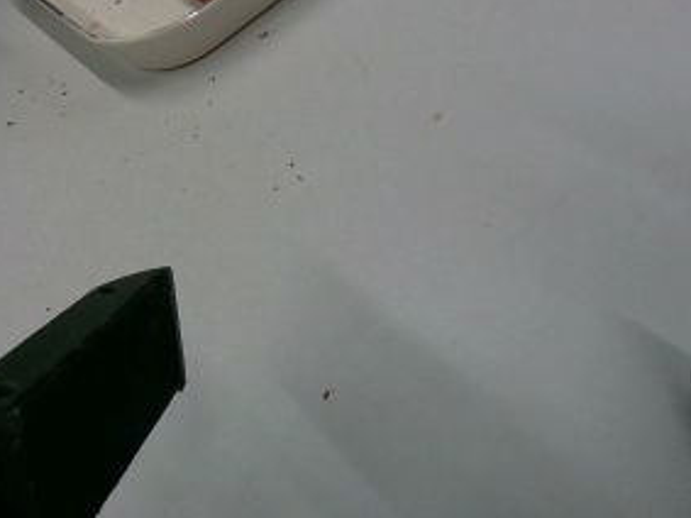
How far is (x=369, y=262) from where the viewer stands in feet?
0.432

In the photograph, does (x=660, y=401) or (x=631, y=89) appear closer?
(x=660, y=401)

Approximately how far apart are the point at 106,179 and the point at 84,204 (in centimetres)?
1.0

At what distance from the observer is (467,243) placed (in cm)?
12.7

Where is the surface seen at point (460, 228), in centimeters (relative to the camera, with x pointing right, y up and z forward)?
(2.9, 0.8, 13.0)

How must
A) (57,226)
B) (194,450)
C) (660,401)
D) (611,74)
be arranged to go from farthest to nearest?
(57,226) > (611,74) > (194,450) > (660,401)

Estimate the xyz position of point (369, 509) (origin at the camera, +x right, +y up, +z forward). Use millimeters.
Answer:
(5, -48, 103)

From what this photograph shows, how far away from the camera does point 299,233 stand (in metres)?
0.142

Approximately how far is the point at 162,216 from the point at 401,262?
0.074 metres

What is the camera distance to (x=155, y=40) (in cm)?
17.7

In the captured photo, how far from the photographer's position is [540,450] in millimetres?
100

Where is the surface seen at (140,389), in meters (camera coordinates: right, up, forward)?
(-0.030, -0.019, 0.081)

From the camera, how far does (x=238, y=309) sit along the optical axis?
135mm

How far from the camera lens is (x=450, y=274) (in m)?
0.124

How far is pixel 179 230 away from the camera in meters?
0.153

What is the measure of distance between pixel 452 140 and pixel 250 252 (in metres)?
0.063

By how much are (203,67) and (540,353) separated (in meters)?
0.150

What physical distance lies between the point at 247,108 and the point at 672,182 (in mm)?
125

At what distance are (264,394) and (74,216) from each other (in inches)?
3.55

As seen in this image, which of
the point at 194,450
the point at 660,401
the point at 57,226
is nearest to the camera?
the point at 660,401

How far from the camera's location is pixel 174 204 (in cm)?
15.9

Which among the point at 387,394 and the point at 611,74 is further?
the point at 611,74

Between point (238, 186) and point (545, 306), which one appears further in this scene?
point (238, 186)
